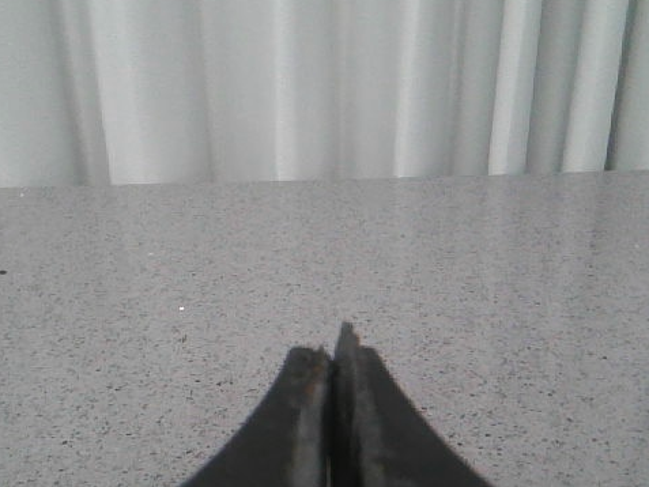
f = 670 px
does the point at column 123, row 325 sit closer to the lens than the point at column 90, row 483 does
No.

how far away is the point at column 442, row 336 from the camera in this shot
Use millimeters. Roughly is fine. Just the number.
441

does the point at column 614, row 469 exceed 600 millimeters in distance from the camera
No.

